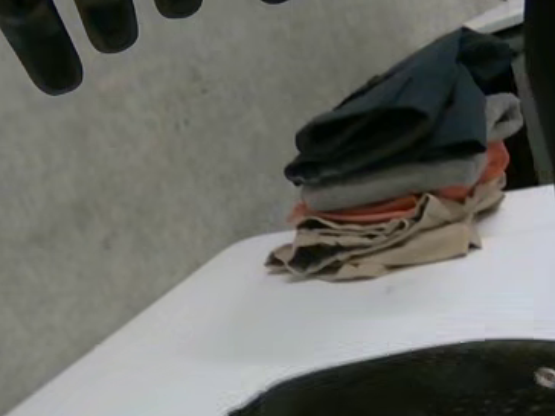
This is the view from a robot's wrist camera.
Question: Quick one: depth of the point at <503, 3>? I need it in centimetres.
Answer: It's roughly 249.6 centimetres from the lens.

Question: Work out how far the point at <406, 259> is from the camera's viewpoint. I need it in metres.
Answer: Roughly 0.616 metres.

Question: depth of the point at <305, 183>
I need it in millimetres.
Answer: 694 millimetres, roughly.

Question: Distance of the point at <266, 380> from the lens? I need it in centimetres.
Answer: Around 51.1 centimetres.

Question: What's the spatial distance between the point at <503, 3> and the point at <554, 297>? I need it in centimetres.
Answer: Around 234.7 centimetres.

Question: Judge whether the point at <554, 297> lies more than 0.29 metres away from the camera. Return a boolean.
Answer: true

